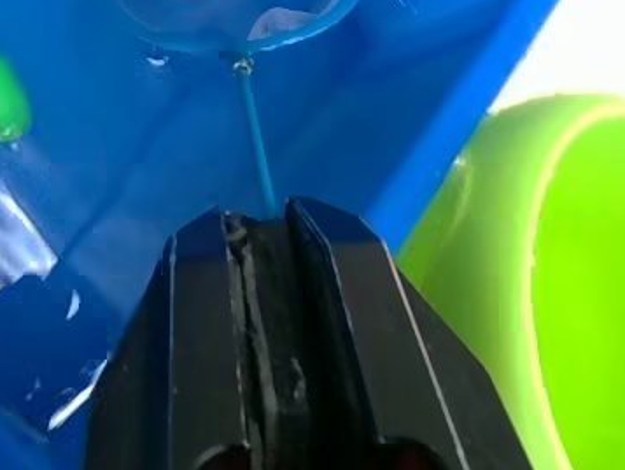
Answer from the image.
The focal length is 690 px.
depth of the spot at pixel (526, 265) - 14.8 centimetres
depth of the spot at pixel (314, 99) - 20.7 centimetres
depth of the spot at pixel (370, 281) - 7.0 centimetres
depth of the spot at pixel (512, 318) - 14.3 centimetres
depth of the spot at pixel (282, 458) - 6.5 centimetres
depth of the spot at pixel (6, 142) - 15.6 centimetres
